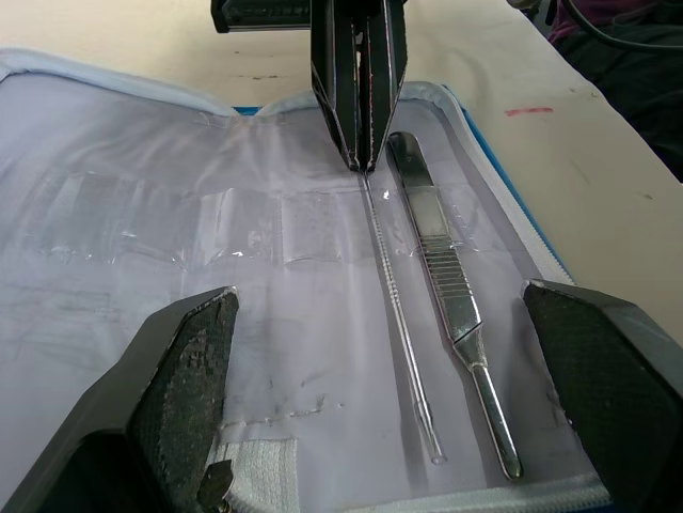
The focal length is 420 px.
Prompt: Please tell me whether the point at (44, 75) or the point at (529, 430) is farther from the camera.
Response: The point at (44, 75) sits farther back.

Prompt: Please tell me whether the point at (82, 103) or the point at (528, 308) is farther from the camera.
Response: The point at (82, 103) sits farther back.

Prompt: Please tell me whether the point at (400, 495) or the point at (91, 278) is farther from the camera.
Response: The point at (91, 278) sits farther back.

Prompt: Let me know the depth of the point at (62, 259). Use cm.
Response: Looks like 10.5 cm.

